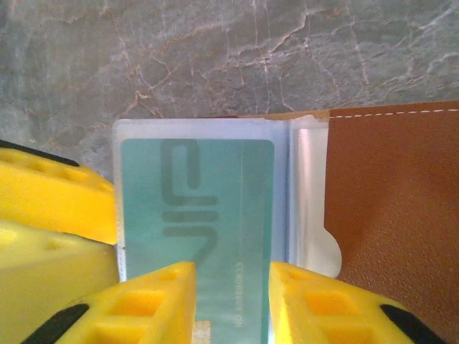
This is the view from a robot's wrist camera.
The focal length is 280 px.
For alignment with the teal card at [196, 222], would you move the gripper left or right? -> left
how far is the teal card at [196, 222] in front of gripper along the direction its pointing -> approx. 1.4 centimetres
